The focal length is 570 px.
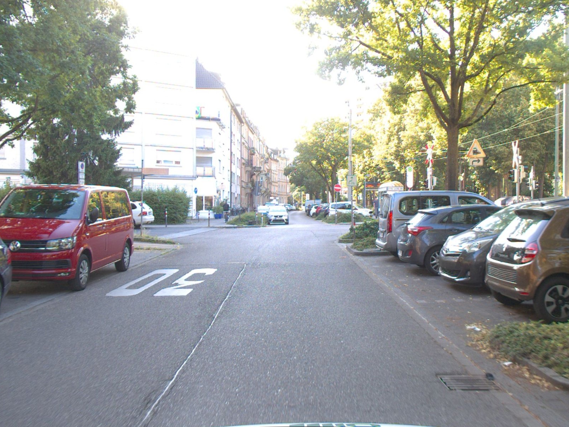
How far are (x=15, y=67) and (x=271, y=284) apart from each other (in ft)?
26.5

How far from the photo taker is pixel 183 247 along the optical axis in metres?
20.9

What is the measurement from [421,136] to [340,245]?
138 feet

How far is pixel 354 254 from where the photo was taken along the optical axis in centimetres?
1743

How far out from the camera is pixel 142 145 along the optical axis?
55216mm

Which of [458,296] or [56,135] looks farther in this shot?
[56,135]

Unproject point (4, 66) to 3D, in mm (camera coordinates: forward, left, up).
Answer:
(12880, 6167, 3085)

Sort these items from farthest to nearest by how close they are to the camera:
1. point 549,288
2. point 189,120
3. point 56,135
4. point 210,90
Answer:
point 210,90 > point 189,120 > point 56,135 > point 549,288

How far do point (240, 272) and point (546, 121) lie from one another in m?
43.5

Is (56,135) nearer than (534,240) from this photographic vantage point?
No

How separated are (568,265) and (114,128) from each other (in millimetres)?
35965

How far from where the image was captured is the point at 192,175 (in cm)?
5814

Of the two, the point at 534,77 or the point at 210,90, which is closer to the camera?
the point at 534,77

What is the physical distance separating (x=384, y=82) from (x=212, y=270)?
10816mm

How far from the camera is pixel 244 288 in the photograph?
1078cm

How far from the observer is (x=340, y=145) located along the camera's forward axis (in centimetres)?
6666

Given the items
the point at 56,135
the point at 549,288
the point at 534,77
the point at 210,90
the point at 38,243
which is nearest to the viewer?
the point at 549,288

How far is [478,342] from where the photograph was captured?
6.62 metres

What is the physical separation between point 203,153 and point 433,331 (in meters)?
57.3

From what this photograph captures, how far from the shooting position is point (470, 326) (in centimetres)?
741

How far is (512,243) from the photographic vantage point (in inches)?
316

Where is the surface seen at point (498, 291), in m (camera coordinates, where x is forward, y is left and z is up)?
(8.78, -3.31, -1.16)

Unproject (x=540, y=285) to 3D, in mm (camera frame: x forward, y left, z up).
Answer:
(7403, -3343, -899)
